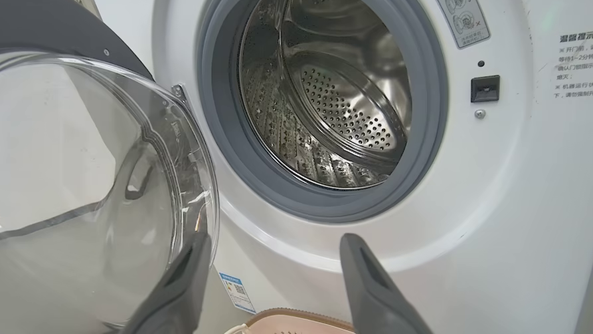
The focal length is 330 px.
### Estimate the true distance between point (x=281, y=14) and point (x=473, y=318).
around 57.8 cm

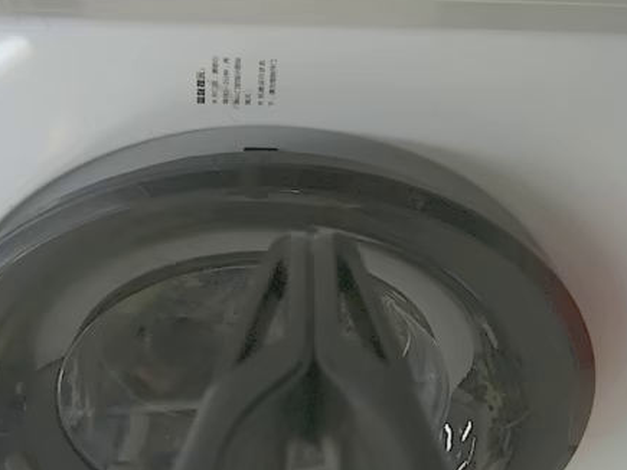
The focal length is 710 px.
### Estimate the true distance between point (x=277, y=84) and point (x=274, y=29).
around 3.1 cm

